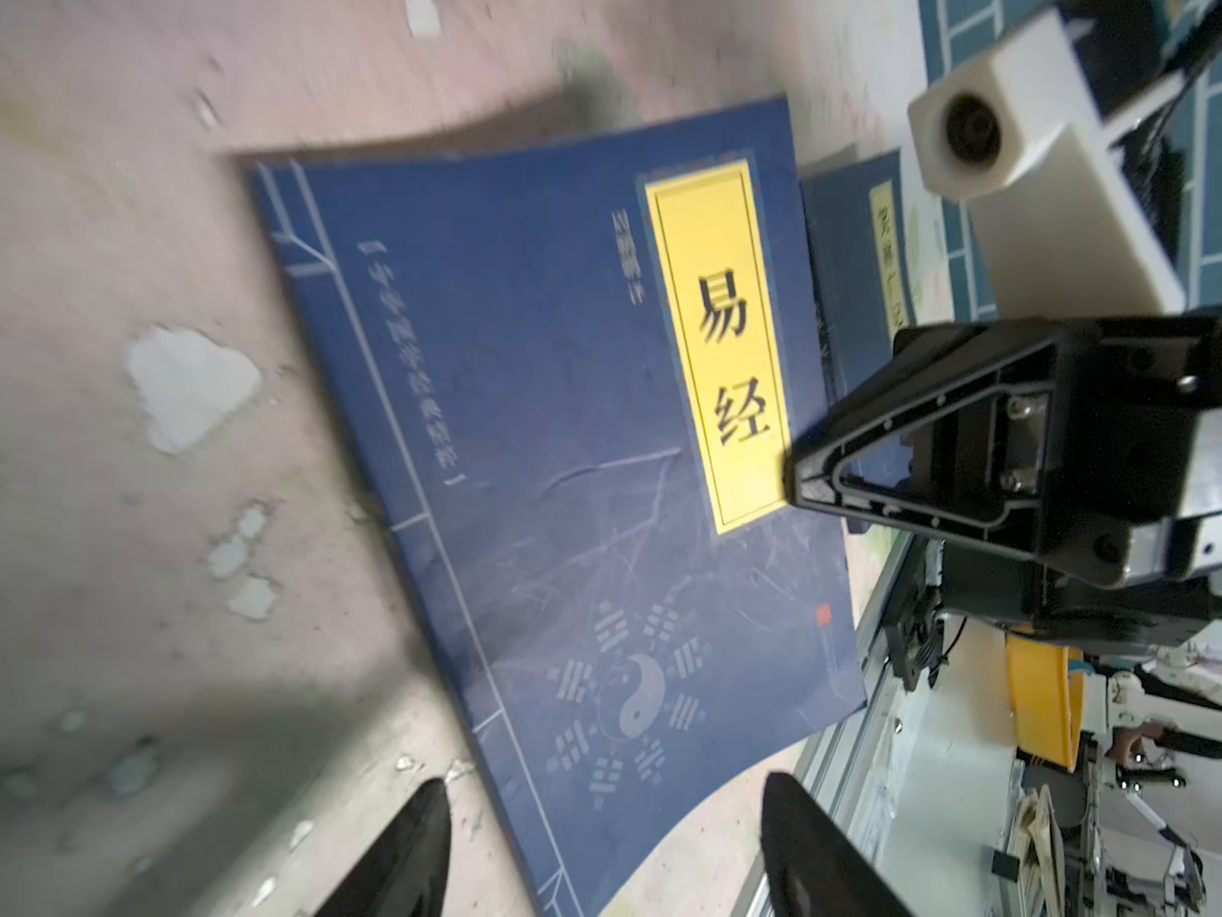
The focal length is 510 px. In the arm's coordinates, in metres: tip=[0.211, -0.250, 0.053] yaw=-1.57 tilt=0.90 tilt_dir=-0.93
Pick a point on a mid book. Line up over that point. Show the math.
Mid book: pixel (541, 444)
Going straight down, the gripper lands at: (476, 735)
Error right in the picture ≈ 0.007 m
Error up in the picture ≈ 0.063 m
Picture right, in the arm's axes = (cos(yaw), sin(yaw)) = (cos(-1.57), sin(-1.57)) = (0.001, -1.000)
Picture up, in the arm's axes = (-sin(yaw), cos(yaw)) = (1.000, 0.001)
Move = error right × picture right + error up × picture up = 0.007 × (0.001, -1.000) + 0.063 × (1.000, 0.001) = (0.063, -0.007) m
Target = tip + move = (0.211, -0.250) + (0.063, -0.007) = (0.274, -0.257) m
Distance to move = √(0.063² + (-0.007)²) = 0.063 m
Lined up already (within 0.02 m)? 0.063 ≥ 0.02, so no
